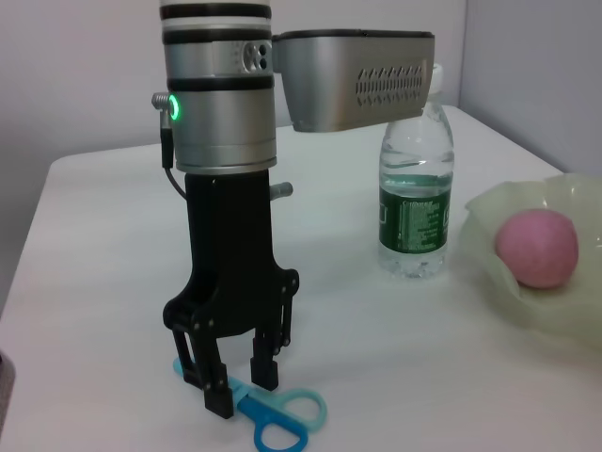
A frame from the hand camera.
Depth to the point at 436,316, please.
18.1 inches
closest to cam between the point at 447,108 and the point at 52,213?
the point at 52,213
If you measured straight from the point at 436,316 to the point at 449,24 with a ruler, what would you get?
22.1 inches
Tell me how far into the scene the point at 300,347 sits, measured from the camera.
17.1 inches
Tell me: the point at 398,355 or the point at 203,77, which is nearer the camera?
the point at 203,77
Where along the depth axis is the point at 449,24, counting from the camera?
34.0 inches
How far is the point at 447,108 from the point at 300,347?
23.2 inches
